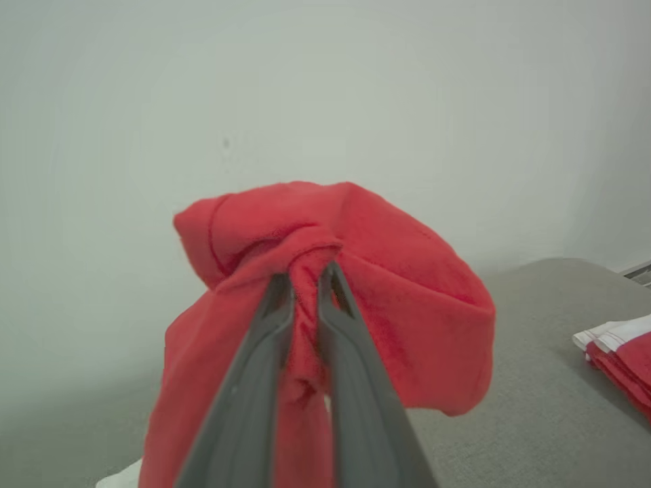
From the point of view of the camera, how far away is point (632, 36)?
0.653 metres

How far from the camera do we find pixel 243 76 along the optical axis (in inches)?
15.20

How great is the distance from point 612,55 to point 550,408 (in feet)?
2.290

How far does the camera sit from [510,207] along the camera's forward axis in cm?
70.2

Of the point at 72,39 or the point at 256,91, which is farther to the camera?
the point at 256,91

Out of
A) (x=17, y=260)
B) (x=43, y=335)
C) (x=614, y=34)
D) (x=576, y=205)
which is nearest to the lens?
(x=17, y=260)

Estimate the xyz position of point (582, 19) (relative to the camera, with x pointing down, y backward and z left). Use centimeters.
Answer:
(-39.3, -57.6, -45.1)

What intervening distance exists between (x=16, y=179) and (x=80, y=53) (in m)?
0.153

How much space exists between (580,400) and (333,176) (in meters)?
0.388

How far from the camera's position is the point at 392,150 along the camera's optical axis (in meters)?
0.520

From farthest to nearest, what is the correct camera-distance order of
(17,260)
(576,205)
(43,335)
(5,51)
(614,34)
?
1. (576,205)
2. (614,34)
3. (43,335)
4. (17,260)
5. (5,51)

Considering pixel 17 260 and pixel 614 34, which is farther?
pixel 614 34

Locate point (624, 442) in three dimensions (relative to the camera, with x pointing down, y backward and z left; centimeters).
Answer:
(18.3, -31.3, -27.5)

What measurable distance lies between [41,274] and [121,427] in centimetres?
21.2

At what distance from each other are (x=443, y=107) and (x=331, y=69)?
8.00 inches

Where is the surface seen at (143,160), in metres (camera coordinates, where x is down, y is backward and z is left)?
(-0.099, -0.377, 0.217)

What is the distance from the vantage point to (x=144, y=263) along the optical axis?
428 mm

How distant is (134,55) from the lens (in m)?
0.330

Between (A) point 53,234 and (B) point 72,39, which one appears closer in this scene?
(B) point 72,39

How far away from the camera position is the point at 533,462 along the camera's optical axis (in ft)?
0.973

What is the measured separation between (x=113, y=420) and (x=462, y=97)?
646mm

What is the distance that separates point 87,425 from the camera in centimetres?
33.2

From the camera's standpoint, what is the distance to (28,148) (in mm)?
323
